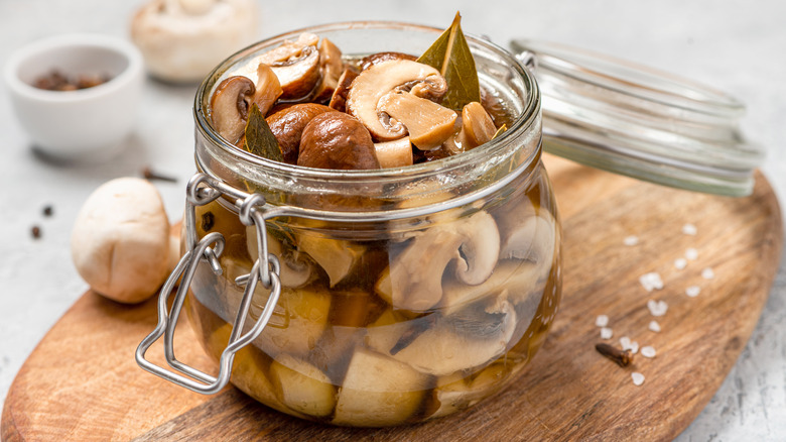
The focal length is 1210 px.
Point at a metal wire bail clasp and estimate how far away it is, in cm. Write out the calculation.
Position in the image: (211, 256)
Edges: (186, 388), (237, 192)
Apparent span = √((237 - 186)² + (388 - 192)²) = 203 px
Real span ≈ 5.3 cm
Depth = focal length × real span / apparent span = 1210 × 5.3 / 203 = 31.6 cm
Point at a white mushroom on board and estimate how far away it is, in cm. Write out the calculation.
Position in the image: (122, 240)
Edges: (122, 178), (122, 302)
Apparent span = 302 - 178 = 124 px
Real span ≈ 4.1 cm
Depth = focal length × real span / apparent span = 1210 × 4.1 / 124 = 40.0 cm
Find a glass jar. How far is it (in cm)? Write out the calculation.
Position in the image: (373, 258)
Edges: (140, 346), (551, 201)
Apparent span = √((551 - 140)² + (346 - 201)²) = 436 px
Real span ≈ 11.7 cm
Depth = focal length × real span / apparent span = 1210 × 11.7 / 436 = 32.5 cm
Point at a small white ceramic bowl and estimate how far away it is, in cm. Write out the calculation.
Position in the image: (79, 107)
Edges: (11, 95), (141, 93)
Apparent span = √((141 - 11)² + (95 - 93)²) = 130 px
Real span ≈ 5.8 cm
Depth = focal length × real span / apparent span = 1210 × 5.8 / 130 = 54.0 cm
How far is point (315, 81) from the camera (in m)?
0.36
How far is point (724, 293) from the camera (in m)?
0.41
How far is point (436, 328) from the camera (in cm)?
32.2
